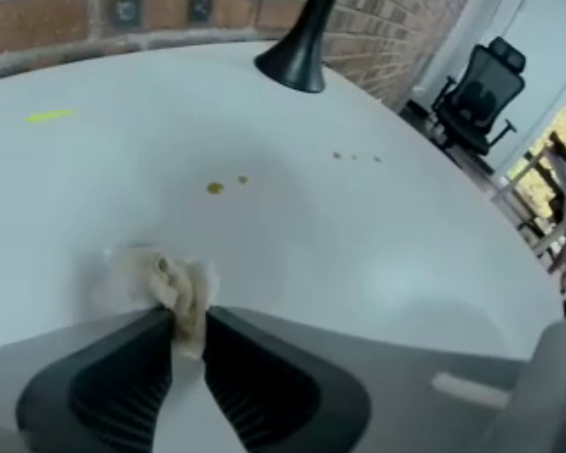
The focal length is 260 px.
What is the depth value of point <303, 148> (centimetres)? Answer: Roughly 22.9 centimetres
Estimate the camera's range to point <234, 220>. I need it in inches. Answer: Roughly 6.2 inches
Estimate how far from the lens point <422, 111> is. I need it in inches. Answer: Roughly 113.4 inches
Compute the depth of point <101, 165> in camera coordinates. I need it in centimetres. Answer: Roughly 13.0 centimetres
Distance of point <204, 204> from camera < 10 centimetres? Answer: No
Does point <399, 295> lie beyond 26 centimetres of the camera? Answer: No
